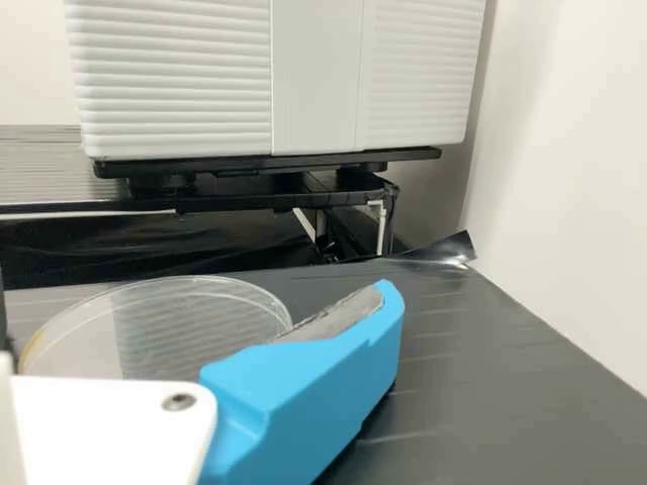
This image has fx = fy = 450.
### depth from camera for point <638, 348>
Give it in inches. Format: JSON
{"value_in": 11.8}

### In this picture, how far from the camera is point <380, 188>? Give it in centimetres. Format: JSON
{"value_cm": 41.7}

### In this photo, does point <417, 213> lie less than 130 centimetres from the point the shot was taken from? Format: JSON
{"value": true}

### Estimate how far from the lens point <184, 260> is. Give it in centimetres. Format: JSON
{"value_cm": 66.8}

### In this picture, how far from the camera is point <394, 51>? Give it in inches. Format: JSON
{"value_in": 13.9}

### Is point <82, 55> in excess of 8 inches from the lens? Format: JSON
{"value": true}

